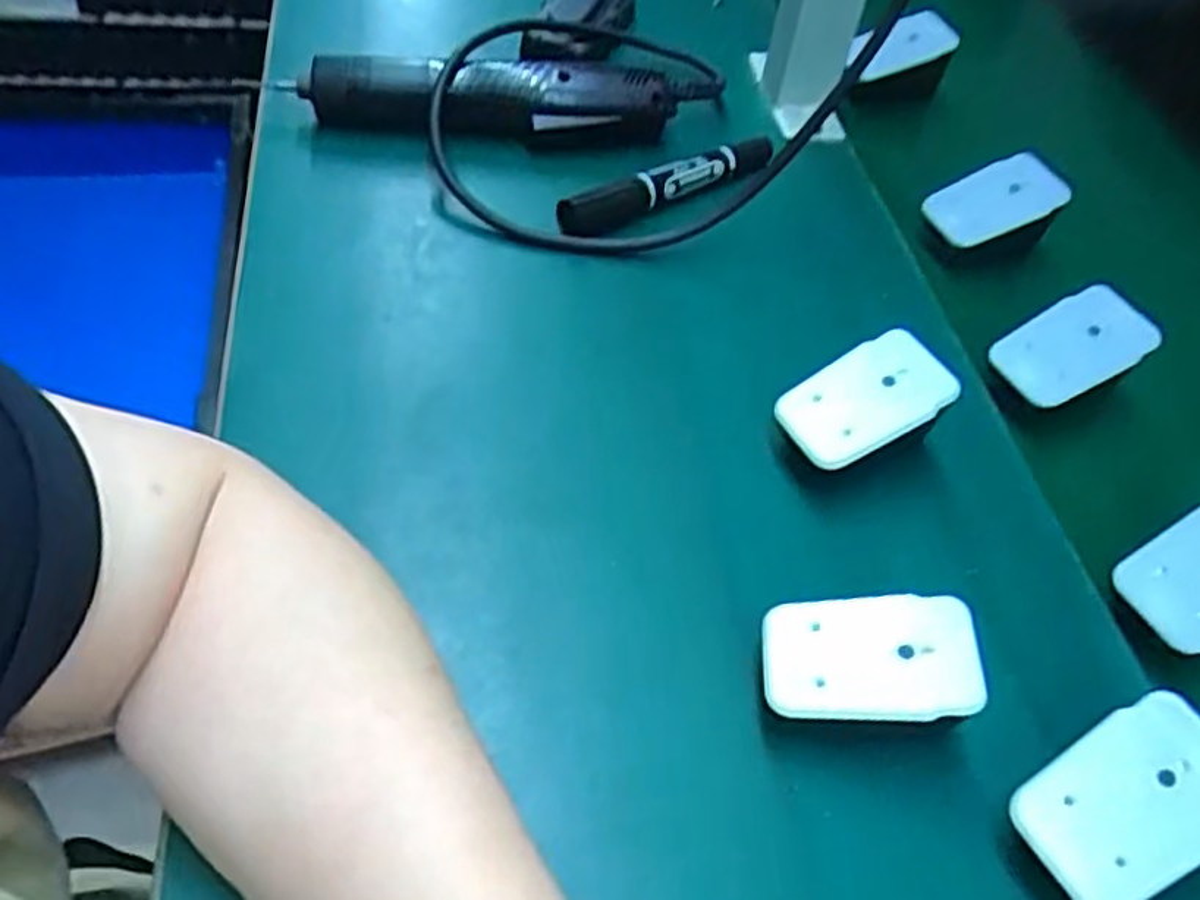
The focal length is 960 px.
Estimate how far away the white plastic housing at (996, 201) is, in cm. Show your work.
Opposite edges: (936, 233), (1056, 173)
Physical size across the view ≈ 7.2 cm
Apparent size = sqrt((1056 - 936)^2 + (233 - 173)^2) = 134 px
Depth = focal length * physical size / apparent size = 960 * 7.2 / 134 = 51.6 cm
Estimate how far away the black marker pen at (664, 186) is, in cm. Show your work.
Opposite edges: (559, 226), (773, 151)
Physical size across the view ≈ 12.2 cm
Apparent size = sqrt((773 - 559)^2 + (226 - 151)^2) = 227 px
Depth = focal length * physical size / apparent size = 960 * 12.2 / 227 = 51.6 cm
